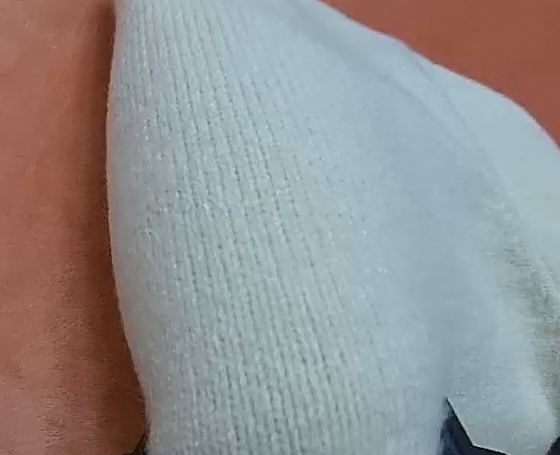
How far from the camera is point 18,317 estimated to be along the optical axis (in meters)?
0.17

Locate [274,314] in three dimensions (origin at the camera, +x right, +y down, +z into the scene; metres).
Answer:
(-0.001, 0.018, 0.102)

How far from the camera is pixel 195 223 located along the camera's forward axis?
0.11 metres

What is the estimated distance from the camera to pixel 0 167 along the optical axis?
0.620 ft

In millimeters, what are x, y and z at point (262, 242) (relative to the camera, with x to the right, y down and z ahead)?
(-4, 3, 110)

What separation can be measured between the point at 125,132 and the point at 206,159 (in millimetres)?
33

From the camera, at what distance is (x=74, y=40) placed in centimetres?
22.6

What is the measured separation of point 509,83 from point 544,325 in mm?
270

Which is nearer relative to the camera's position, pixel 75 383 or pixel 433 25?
pixel 75 383

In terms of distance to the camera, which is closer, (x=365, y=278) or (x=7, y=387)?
(x=365, y=278)

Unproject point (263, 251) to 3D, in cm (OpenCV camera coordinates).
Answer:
(-0.4, 0.5, 10.9)

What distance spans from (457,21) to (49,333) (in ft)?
1.27

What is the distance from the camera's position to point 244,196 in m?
0.12

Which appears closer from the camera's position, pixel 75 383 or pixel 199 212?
pixel 199 212

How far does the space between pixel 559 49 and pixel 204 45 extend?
1.658ft

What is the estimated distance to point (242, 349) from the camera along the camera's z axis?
3.92 inches

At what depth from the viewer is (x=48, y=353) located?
0.17 metres

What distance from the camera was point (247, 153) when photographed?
120 millimetres

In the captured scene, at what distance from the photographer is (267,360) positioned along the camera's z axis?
0.10 metres

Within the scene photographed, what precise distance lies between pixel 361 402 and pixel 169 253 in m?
0.06

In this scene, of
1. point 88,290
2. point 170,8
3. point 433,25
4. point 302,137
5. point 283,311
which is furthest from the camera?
point 433,25

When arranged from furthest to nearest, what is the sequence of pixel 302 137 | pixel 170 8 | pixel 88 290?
pixel 88 290 > pixel 170 8 > pixel 302 137

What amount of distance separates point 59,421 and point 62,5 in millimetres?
209
